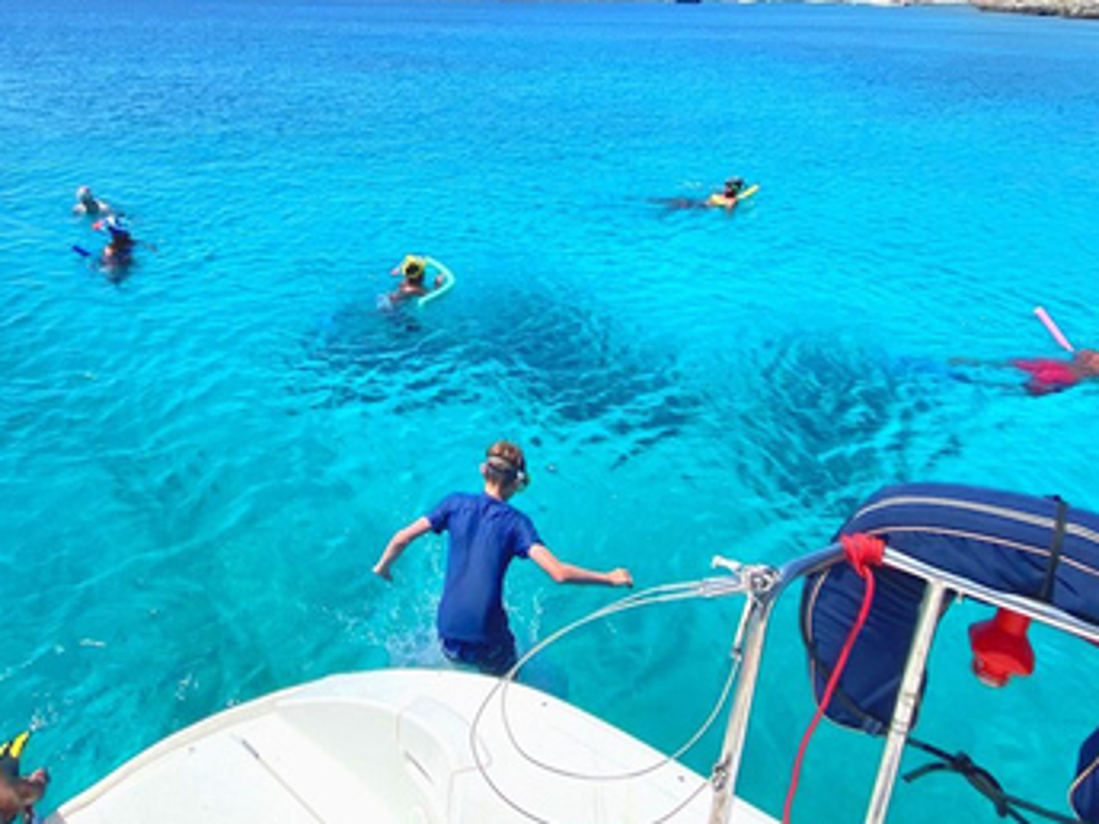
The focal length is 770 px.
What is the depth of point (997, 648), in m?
3.322
